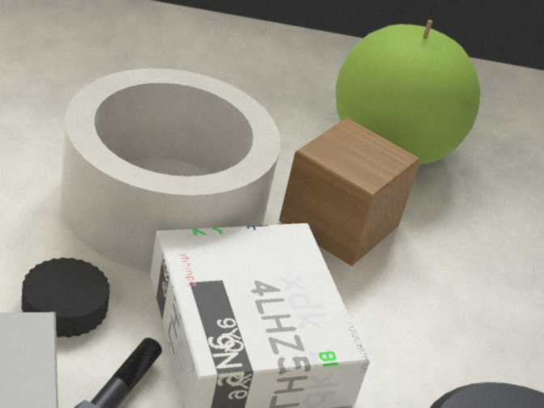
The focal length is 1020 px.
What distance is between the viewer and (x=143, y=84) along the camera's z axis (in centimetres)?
51.2

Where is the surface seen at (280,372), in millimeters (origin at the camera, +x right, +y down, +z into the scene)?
(3, 67, 406)

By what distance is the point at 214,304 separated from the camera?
42.6 cm

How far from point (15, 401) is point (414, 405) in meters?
0.172

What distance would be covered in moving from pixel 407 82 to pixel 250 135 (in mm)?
92

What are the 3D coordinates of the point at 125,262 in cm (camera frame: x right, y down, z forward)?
(-6.8, 2.7, 47.6)

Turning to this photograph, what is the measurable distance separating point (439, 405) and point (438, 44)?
0.726 feet

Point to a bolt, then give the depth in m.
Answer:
(125, 376), 0.410 m

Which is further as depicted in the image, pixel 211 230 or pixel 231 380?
pixel 211 230

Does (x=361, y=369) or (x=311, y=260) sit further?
(x=311, y=260)

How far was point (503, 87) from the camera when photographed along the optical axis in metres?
0.673

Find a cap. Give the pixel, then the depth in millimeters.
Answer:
[67, 295], 439 millimeters

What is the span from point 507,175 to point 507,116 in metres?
0.065

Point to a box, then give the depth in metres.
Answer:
(255, 319), 0.424 metres

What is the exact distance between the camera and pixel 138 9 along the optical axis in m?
0.665

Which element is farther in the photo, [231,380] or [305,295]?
[305,295]

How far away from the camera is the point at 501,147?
0.615 m

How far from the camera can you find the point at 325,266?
457mm

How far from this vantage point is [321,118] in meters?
0.604

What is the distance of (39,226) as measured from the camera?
48.8 centimetres
